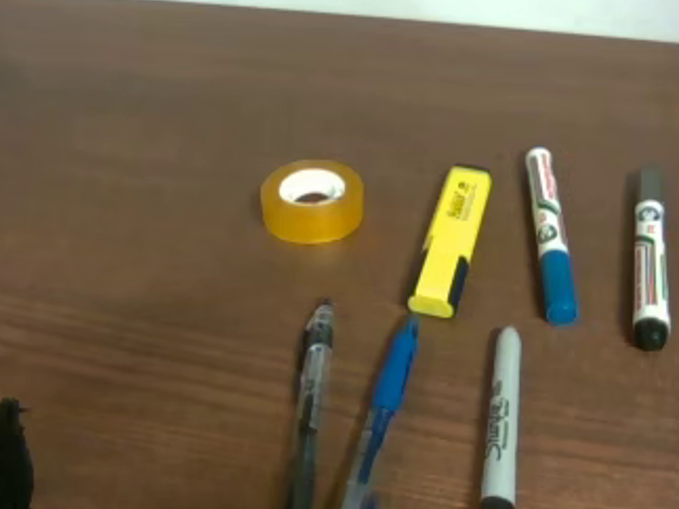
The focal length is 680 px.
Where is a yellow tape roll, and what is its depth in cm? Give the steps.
Location: (314, 188)
Edges: (261, 201), (362, 201)
Size in the image = 362 - 261 = 101 px
Actual size ≈ 5.5 cm
Distance = focal length * actual size / size in the image = 680 * 5.5 / 101 = 37.0 cm
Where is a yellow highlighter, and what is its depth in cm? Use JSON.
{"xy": [459, 215], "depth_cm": 36.7}
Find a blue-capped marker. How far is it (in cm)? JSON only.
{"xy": [551, 240], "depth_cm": 34.9}
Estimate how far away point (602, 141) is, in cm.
45.5
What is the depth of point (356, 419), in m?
0.280
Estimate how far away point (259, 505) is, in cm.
24.9
